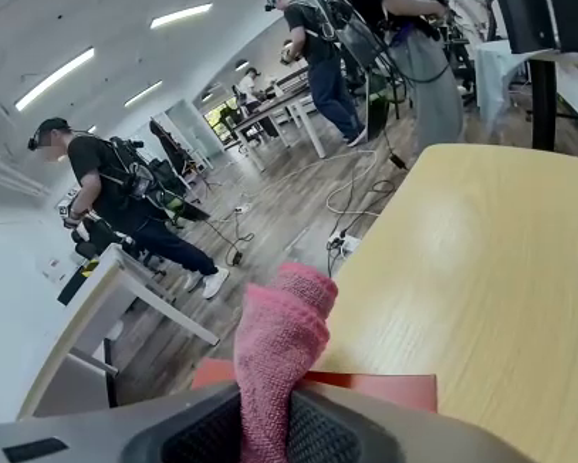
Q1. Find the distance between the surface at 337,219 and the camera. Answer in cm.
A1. 149.2 cm.

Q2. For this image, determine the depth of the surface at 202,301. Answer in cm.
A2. 152.4 cm.

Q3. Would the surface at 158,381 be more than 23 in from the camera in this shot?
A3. Yes.

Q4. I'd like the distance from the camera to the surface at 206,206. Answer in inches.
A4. 128.8 in.

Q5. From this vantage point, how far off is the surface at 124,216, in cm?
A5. 113.9 cm.

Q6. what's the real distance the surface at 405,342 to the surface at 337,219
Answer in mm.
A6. 1397 mm.

